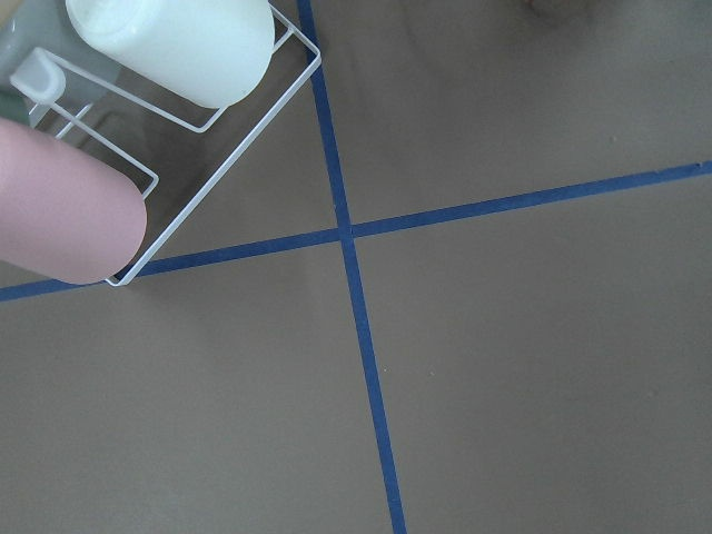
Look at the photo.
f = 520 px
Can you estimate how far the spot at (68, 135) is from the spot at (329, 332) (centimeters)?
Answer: 24.8 cm
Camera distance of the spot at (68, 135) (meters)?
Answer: 0.391 m
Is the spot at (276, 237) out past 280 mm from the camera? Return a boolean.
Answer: True
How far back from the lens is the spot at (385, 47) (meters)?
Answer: 0.385 m
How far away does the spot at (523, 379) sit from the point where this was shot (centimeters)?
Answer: 39.4 cm
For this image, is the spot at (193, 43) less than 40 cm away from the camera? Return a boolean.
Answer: True
